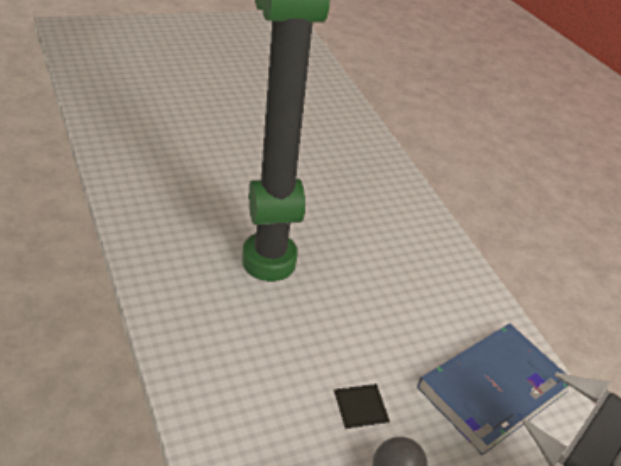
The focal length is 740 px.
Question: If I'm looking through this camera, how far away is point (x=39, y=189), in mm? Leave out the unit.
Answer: 2198

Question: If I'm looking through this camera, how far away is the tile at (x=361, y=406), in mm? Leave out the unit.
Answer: 961

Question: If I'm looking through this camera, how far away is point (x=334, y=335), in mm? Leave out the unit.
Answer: 1051

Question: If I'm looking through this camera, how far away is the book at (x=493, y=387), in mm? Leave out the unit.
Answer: 983

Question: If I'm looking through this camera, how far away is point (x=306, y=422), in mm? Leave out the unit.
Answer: 936

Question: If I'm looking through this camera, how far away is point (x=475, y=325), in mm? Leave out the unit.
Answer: 1099

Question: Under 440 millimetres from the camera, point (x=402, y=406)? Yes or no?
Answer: no

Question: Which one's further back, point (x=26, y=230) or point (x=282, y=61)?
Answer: point (x=26, y=230)

